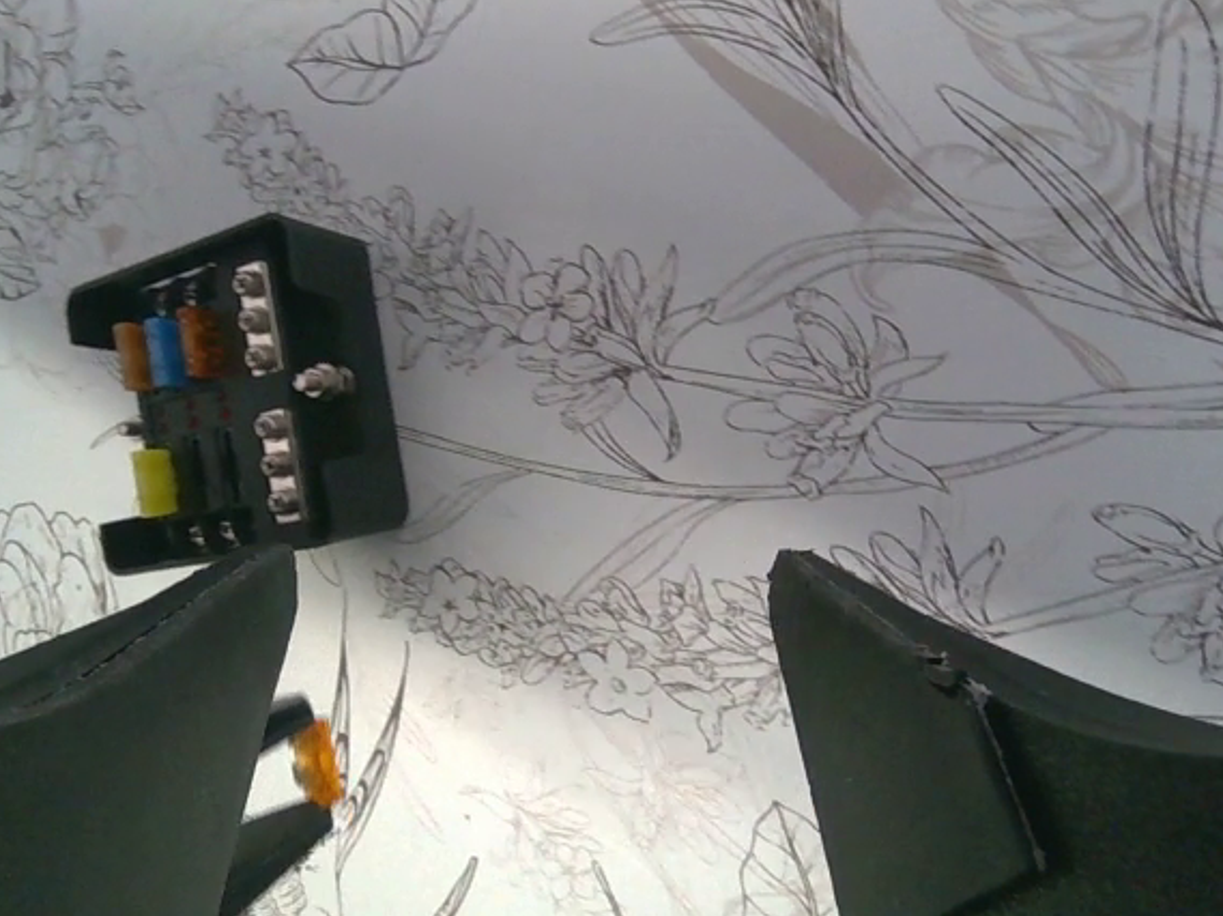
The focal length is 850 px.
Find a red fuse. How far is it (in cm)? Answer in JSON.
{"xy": [200, 336], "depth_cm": 22.8}
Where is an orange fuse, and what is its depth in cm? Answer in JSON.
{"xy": [130, 336], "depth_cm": 23.5}
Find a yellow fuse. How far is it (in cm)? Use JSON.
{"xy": [153, 465], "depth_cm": 23.7}
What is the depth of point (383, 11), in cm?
23.3
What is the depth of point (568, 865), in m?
0.223
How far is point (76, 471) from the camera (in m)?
0.299
